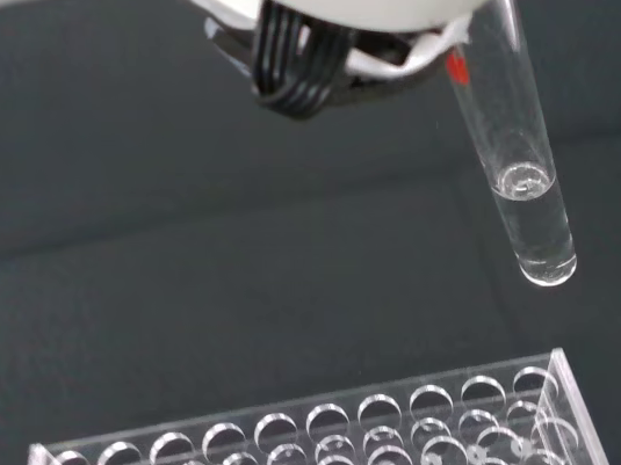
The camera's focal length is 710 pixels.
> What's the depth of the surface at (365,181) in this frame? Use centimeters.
Around 51.9 centimeters.
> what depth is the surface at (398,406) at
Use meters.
Looks like 0.355 meters.
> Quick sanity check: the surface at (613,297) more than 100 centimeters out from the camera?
no
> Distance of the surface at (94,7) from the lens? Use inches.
The camera is 27.8 inches from the surface at (94,7).
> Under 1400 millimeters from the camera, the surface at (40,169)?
yes
